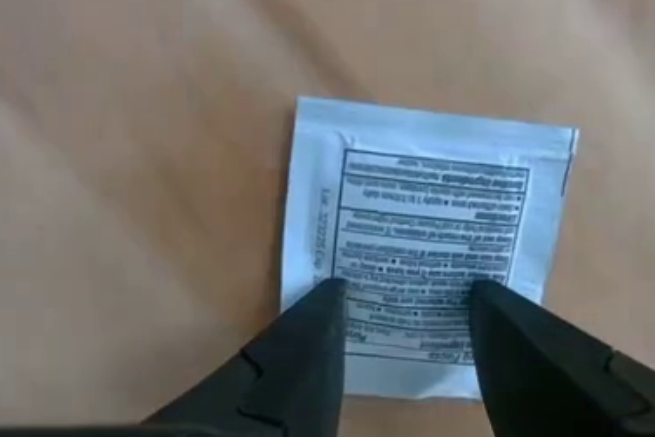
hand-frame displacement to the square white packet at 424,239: right by 0.0 in, up by 0.5 in, forward by 0.0 in
